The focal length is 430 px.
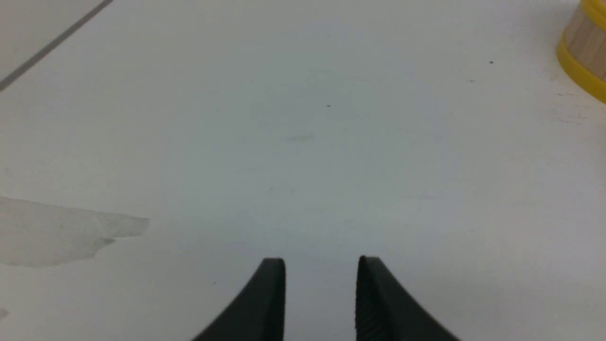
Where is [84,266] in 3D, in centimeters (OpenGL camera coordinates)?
(-12.1, -5.0, -23.6)

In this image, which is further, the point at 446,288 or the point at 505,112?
the point at 505,112

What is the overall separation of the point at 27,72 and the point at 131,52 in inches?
3.41

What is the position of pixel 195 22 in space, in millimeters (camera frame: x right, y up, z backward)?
(-115, 160, -448)

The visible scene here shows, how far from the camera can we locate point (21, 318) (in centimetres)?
21.3

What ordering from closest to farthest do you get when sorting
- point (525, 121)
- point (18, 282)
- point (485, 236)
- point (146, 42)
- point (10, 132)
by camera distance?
point (18, 282) < point (485, 236) < point (10, 132) < point (525, 121) < point (146, 42)

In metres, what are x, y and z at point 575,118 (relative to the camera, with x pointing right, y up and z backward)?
(0.227, 0.048, -0.362)

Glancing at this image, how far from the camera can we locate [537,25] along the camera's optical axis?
48.8 centimetres

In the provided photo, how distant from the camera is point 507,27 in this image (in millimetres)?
478

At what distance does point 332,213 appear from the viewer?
0.273 metres

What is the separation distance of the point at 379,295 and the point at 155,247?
186mm

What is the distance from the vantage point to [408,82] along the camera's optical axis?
0.387 metres

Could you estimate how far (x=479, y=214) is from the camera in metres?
0.279

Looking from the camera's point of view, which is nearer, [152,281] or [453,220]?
[152,281]

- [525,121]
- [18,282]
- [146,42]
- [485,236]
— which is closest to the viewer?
[18,282]

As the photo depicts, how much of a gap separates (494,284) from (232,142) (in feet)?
0.645

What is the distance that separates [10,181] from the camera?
27.8cm

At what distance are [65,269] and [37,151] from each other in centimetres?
10.9

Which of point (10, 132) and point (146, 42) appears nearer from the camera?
point (10, 132)

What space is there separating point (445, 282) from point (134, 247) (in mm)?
178

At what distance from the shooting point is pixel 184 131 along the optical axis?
322mm

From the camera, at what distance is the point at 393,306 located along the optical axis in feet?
0.289

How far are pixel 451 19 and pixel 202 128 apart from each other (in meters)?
0.325
